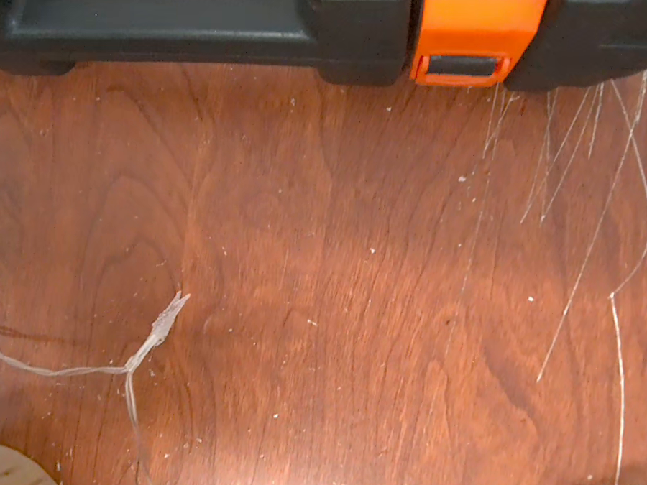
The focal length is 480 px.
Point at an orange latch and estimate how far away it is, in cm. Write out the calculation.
Location: (479, 21)
Opposite edges: (420, 30), (536, 32)
Size in pixels = sqrt((536 - 420)^2 + (32 - 30)^2) = 116 px
True size: about 3.4 cm
Distance = focal length * true size / size in pixels = 480 * 3.4 / 116 = 14.1 cm
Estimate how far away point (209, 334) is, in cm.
21.9
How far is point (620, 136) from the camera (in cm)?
19.4
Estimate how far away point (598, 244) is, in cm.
19.5
